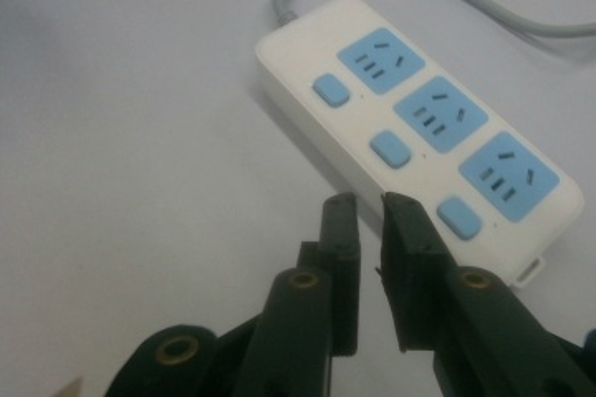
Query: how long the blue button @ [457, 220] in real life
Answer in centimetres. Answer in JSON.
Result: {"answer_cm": 1.9}
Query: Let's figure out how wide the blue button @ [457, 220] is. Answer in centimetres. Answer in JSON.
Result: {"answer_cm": 1.2}
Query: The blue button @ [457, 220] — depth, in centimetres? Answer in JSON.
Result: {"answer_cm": 14.8}
